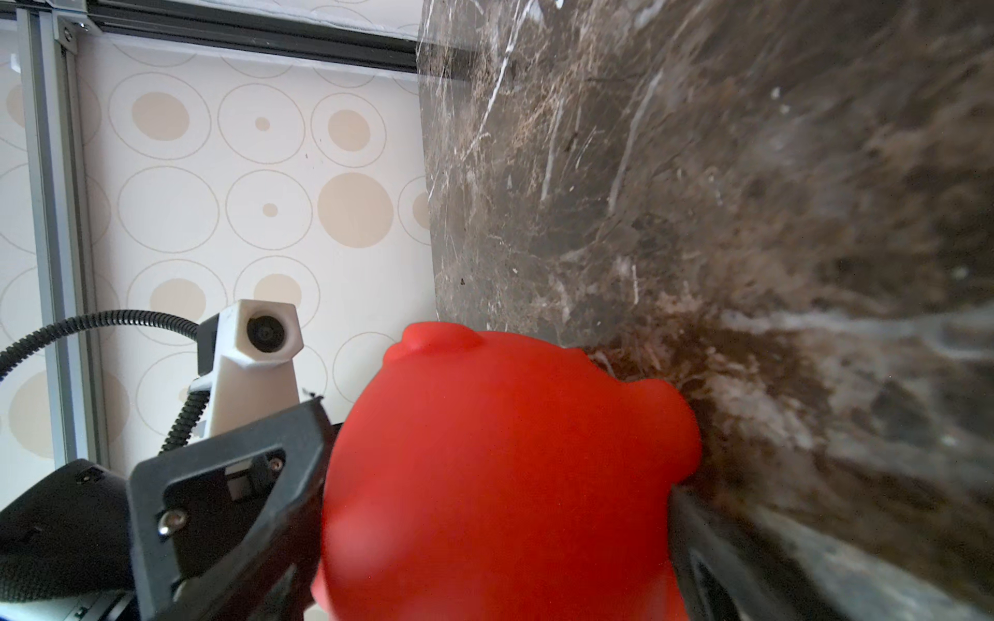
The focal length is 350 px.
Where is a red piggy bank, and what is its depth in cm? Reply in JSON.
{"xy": [505, 469], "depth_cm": 7.9}
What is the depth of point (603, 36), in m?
0.124
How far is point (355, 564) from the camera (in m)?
0.074
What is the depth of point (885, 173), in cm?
6.0
